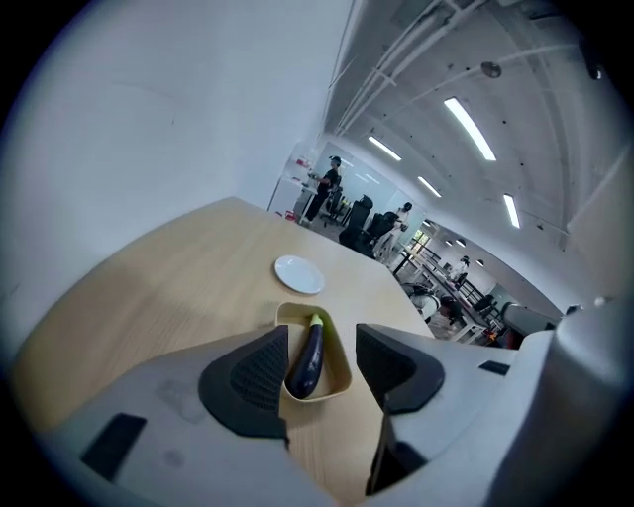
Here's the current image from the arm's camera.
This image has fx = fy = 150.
The z-distance from the camera to the spot at pixel <384, 164> is 4.3 m.
Going straight from the spot at pixel <384, 164> to the green stem at <315, 320> covers 5.6 m.
In the comparison between the spot at pixel <391, 236> and the green stem at <315, 320>, the closer to the camera is the green stem at <315, 320>.
